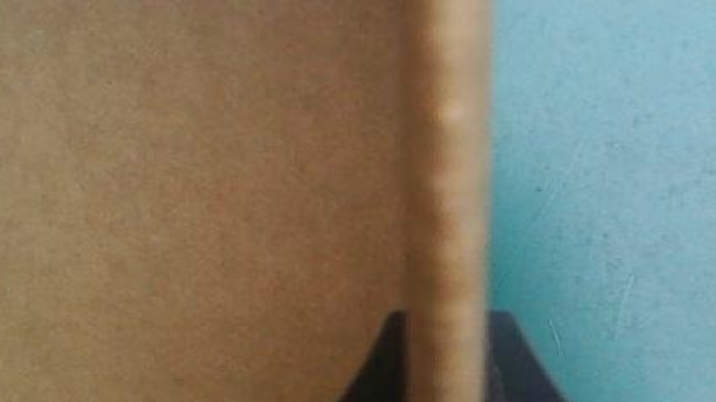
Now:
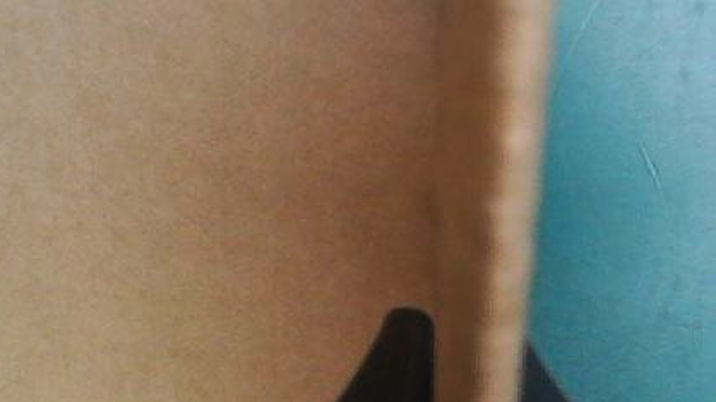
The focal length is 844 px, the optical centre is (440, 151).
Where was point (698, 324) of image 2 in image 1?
out of view
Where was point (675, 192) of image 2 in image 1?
[569, 353]
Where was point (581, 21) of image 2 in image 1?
[519, 242]
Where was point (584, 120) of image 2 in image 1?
[517, 302]
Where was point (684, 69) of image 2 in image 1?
[578, 277]
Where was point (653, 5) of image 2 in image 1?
[561, 238]
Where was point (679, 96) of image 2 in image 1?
[574, 293]
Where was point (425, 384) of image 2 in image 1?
on the gripper
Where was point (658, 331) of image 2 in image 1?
out of view
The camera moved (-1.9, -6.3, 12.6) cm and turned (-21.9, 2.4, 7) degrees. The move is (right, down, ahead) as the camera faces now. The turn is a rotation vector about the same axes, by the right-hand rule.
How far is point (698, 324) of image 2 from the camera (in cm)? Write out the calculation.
In image 1: out of view, so can't triangulate
Estimated depth ≈ 20.4 cm
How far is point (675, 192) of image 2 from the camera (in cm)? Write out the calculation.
In image 1: (569, 353)
Lens distortion: small
Without the rotation = (569, 353) rotated by (21.9, -2.4, -7) degrees = (535, 12)
Shift in y = 12 − 192 = -180 px
Pixels from centre = 12 − 151 = -139 px
Depth = (focal length × move down − pixels from centre × move ahead) / shift = (844 × (-6.3) − (-139) × 12.6) / (-180) = (-5317.2 − (-1751.4)) / (-180) = -3565.8 / (-180) = 19.8 cm
